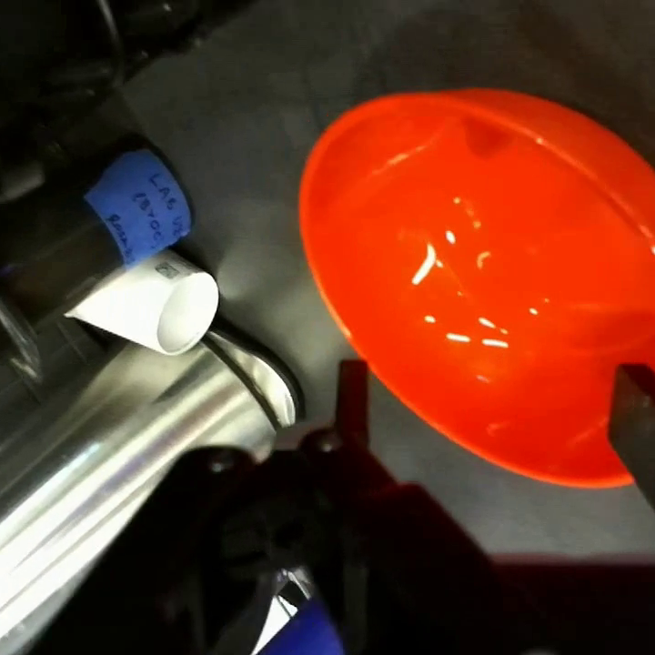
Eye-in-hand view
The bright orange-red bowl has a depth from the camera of 245 mm.
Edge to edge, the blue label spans 47 mm.
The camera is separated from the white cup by 394 mm.
